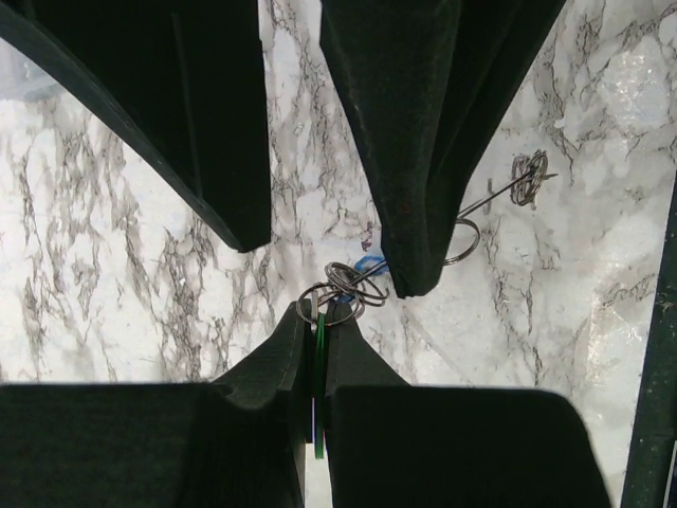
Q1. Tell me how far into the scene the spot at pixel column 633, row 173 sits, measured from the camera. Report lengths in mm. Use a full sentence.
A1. The range from the camera to the spot at pixel column 633, row 173 is 278 mm.

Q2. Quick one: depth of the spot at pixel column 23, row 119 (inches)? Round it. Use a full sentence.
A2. In camera coordinates, the spot at pixel column 23, row 119 has a depth of 18 in.

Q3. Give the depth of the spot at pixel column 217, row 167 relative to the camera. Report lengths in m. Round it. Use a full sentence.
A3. The range from the camera to the spot at pixel column 217, row 167 is 0.11 m.

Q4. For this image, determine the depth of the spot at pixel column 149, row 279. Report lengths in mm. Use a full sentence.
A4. The spot at pixel column 149, row 279 has a depth from the camera of 432 mm.

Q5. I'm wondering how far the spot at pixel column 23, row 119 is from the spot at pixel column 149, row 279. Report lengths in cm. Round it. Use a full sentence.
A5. The vector from the spot at pixel column 149, row 279 to the spot at pixel column 23, row 119 has a length of 25 cm.

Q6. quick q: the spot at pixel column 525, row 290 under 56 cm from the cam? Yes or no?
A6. Yes.

